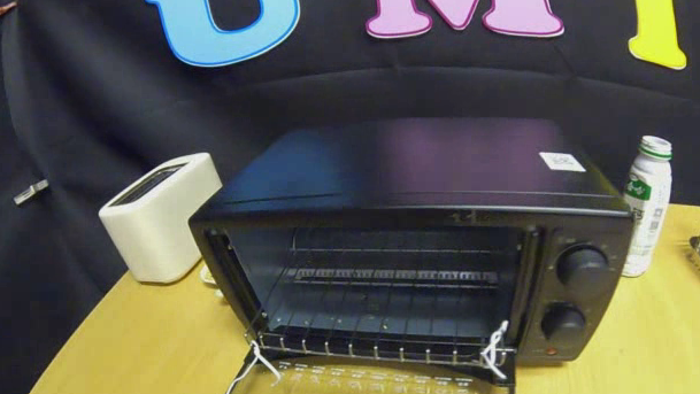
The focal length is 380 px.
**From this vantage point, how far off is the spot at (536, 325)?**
~0.252 m.

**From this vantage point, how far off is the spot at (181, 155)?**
~0.771 m.

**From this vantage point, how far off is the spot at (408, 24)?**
~0.618 m.

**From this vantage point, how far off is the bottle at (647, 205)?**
~0.346 m.

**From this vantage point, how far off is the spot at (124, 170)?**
~0.759 m.

